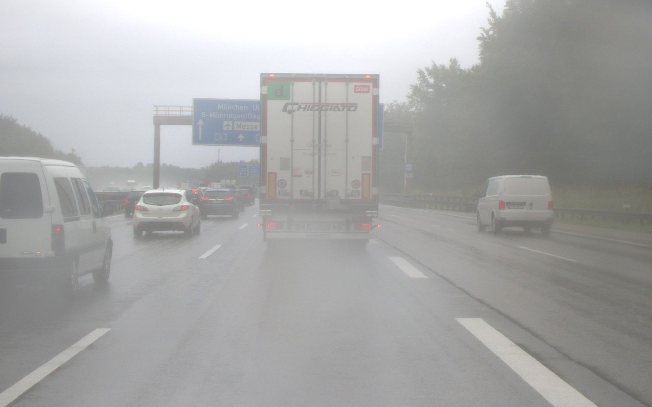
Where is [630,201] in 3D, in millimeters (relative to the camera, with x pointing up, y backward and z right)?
(-136, -59896, 15769)

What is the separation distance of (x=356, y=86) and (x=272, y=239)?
3.76 m

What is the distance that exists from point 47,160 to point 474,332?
592 centimetres

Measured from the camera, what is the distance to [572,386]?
8.94m

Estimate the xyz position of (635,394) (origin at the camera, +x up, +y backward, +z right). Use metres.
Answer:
(-1.44, -8.64, 2.32)

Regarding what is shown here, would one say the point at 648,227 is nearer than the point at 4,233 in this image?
No

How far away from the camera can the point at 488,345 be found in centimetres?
1142

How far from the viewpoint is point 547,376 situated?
9392mm

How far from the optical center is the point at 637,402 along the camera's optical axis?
8.36 meters

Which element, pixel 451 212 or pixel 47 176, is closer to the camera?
pixel 47 176

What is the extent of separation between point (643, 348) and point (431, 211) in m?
13.7

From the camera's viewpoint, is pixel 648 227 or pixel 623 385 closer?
pixel 623 385

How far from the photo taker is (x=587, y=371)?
951cm

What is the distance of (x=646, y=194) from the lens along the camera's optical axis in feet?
200

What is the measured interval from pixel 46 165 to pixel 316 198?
36.5 ft

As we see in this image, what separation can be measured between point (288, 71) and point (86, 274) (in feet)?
37.4

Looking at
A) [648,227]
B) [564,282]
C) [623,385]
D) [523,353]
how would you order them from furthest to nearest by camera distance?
[648,227] > [564,282] > [523,353] > [623,385]

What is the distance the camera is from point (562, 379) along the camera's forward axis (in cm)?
940

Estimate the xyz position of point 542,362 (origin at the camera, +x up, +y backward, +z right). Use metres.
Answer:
(-1.42, -10.16, 1.91)

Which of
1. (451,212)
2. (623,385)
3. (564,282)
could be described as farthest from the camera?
(564,282)

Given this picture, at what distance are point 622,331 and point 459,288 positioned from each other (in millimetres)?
12729

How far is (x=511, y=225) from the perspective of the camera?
37.3 meters

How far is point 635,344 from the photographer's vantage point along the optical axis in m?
11.4
